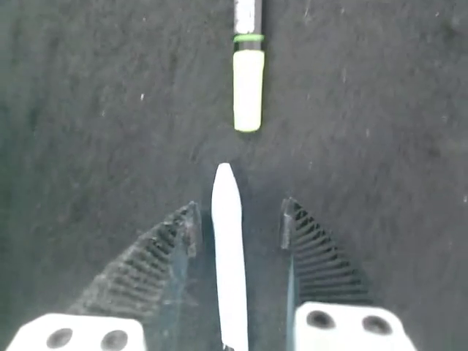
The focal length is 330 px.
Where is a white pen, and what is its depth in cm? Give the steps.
Pixel: (227, 255)
Edge pixels: (215, 258), (243, 256)
Span in pixels = √((243 − 215)² + (258 − 256)²) = 28 px
Physical span ≈ 1.1 cm
Depth = focal length × physical span ÷ span in pixels = 330 × 1.1 ÷ 28 = 13.0 cm
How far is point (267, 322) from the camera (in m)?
0.146
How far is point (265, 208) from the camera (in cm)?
13.5
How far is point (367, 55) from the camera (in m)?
0.124
